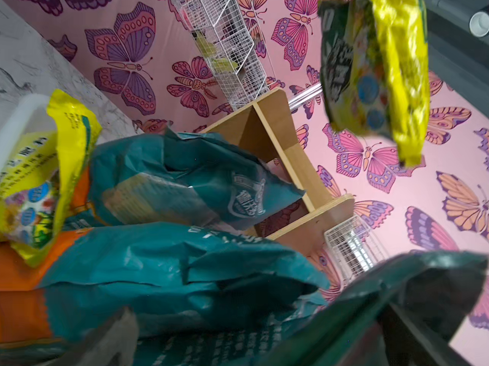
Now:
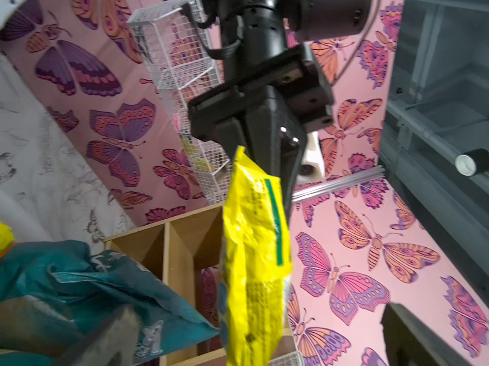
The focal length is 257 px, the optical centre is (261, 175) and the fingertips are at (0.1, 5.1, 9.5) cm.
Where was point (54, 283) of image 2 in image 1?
[161, 158]
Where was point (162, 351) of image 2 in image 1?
[264, 211]
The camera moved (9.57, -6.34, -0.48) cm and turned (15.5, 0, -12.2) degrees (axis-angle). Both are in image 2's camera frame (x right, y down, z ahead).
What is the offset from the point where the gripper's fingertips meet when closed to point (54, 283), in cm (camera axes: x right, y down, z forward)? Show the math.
Match in image 1: (161, 158)
Lens distortion: small
Corrected for the turn = (161, 158) rotated by (-15.5, 0, 12.2) degrees = (159, 207)
Parallax in x = 159 - 54 = 105 px
Pixels from centre = 159 - 261 = -102 px
Depth = (focal length × move right - pixels from centre × move ahead) / parallax = (257 × 9.57 - (-102) × (-0.48)) / 105 = (2459.49 - 48.96) / 105 = 2410.53 / 105 = 23.0 cm
Right of the camera ≈ -18.6 cm
Down from the camera ≈ 9.1 cm
Offset = (right, down, depth) - fingertips = (-18.6, 9.1, 23.0) - (0.1, 5.1, 9.5) = (-18.7, 4.0, 13.5) cm
If I closed now, would that point be between the fingertips? no
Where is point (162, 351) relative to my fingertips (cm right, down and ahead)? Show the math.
Match in image 1: (264, 211)
Lens distortion: small
Corrected for the turn = (264, 211) rotated by (-15.5, 0, 12.2) degrees = (248, 286)
Parallax in x = 248 - 162 = 86 px
Pixels from centre = 248 - 261 = -13 px
Depth = (focal length × move right - pixels from centre × move ahead) / parallax = (257 × 9.57 - (-13) × (-0.48)) / 86 = (2459.49 - 6.24) / 86 = 2453.25 / 86 = 28.5 cm
Right of the camera ≈ -11.1 cm
Down from the camera ≈ 18.3 cm
Offset = (right, down, depth) - fingertips = (-11.1, 18.3, 28.5) - (0.1, 5.1, 9.5) = (-11.2, 13.2, 19.0) cm
If I closed now, would that point be between the fingertips? no
